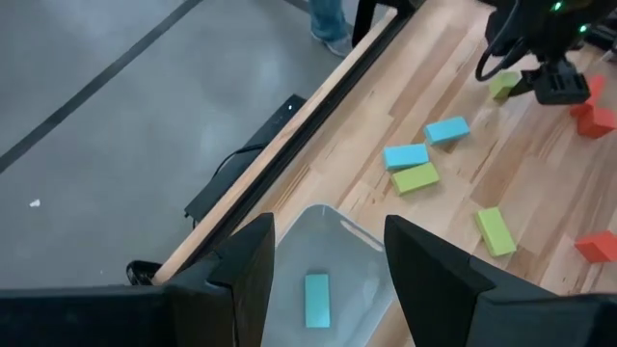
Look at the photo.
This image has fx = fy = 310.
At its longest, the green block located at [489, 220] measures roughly 6 cm.
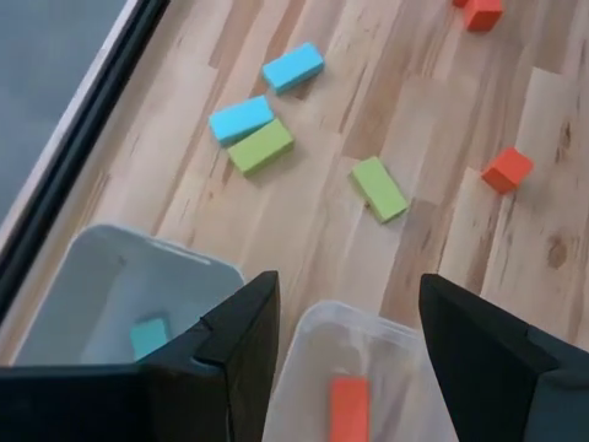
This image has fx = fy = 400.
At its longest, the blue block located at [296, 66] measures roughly 6 cm.
